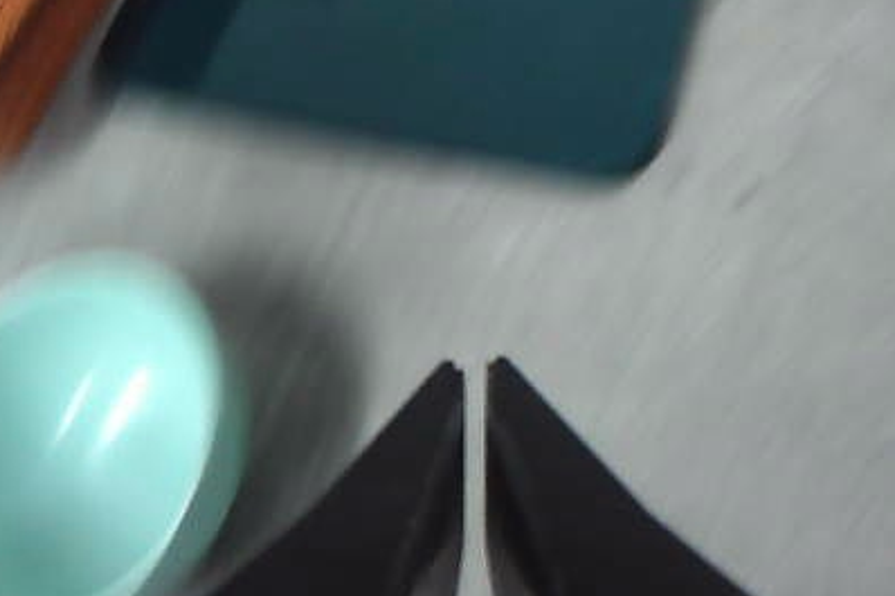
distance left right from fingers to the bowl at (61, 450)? Left 15.0 cm
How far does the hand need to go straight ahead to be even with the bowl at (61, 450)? 20.5 cm
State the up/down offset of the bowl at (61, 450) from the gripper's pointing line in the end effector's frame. Down 16.7 cm
